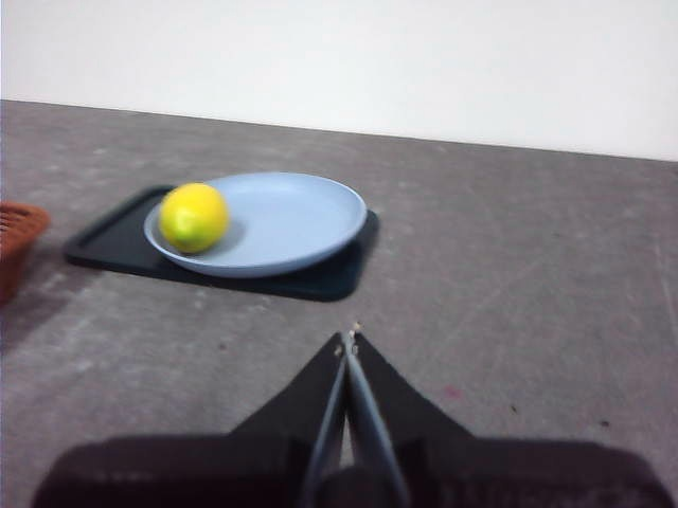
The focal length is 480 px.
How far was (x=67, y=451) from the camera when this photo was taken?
260 mm

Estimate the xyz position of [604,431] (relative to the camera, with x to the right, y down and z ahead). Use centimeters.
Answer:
(15.2, 10.6, 28.4)

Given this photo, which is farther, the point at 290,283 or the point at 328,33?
the point at 328,33

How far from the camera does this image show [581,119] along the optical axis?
0.705 m

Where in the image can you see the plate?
(291, 228)

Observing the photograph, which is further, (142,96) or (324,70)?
(142,96)

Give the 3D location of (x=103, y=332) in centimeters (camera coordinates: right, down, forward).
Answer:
(-17.5, 5.8, 34.4)

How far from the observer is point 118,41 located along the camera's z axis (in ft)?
2.565

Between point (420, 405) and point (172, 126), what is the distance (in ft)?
2.541

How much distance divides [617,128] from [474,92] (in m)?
0.214

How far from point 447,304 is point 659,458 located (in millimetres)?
168

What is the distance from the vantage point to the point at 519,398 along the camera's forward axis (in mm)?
304

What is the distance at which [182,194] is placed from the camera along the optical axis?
40.5 cm

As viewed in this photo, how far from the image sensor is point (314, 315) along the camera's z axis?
1.209ft

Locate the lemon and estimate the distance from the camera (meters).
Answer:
(194, 216), 0.394 meters

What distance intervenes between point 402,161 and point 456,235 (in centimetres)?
21.4

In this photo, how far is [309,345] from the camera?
0.340 metres

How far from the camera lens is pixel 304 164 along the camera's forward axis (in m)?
0.645
